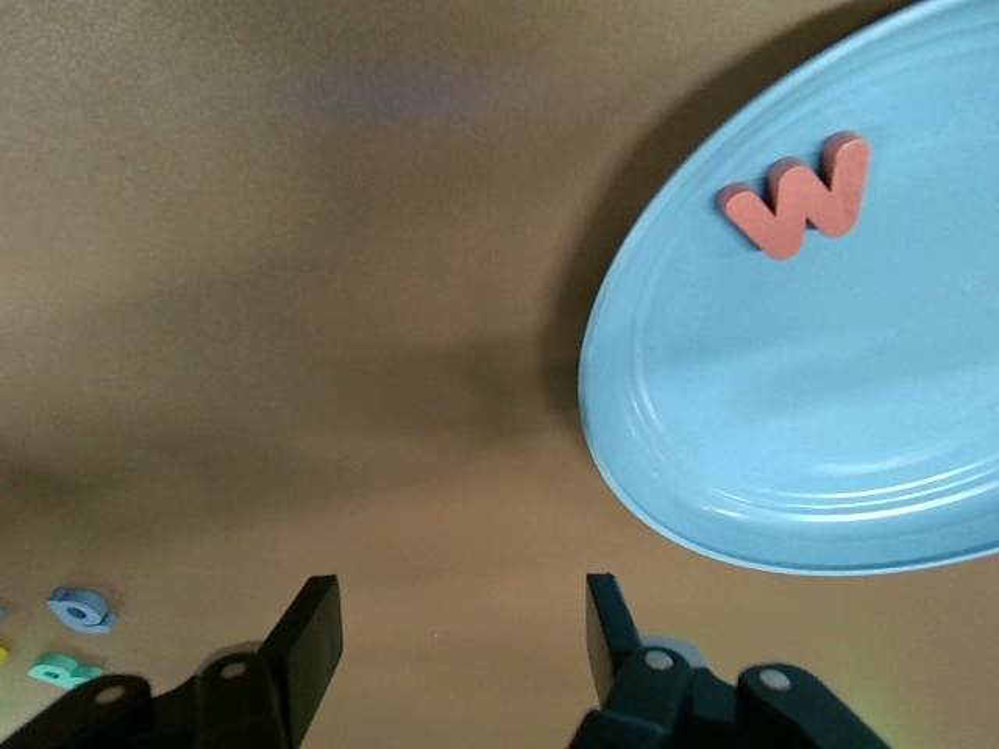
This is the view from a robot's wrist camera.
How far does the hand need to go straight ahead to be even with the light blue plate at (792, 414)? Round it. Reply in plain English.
Around 0.05m forward.
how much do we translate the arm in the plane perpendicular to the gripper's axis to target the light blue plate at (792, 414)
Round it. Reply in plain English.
Move the gripper 0.11m right and 0.04m up.
